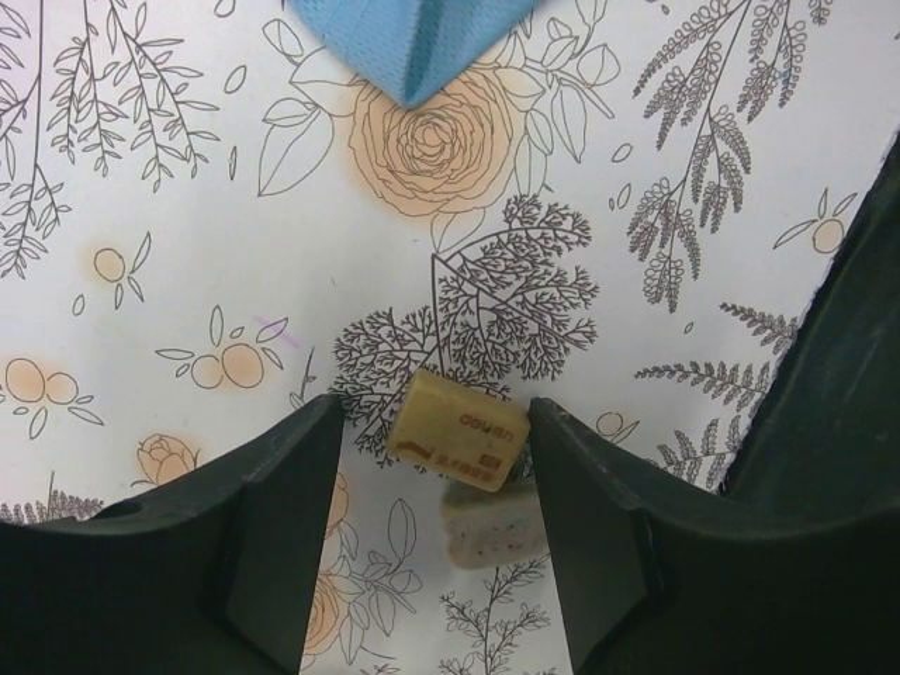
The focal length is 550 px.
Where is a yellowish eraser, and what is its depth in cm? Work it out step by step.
Location: (454, 429)
Endpoints: (400, 410), (518, 454)
Size in pixels = sqrt((518 - 400)^2 + (454 - 410)^2) = 126 px
True size ≈ 3.2 cm
Depth = focal length * true size / size in pixels = 550 * 3.2 / 126 = 14.0 cm
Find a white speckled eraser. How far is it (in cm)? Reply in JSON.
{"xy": [495, 528], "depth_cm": 15.0}
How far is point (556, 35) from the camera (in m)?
0.126
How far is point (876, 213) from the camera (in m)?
0.137
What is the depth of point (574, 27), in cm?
12.5
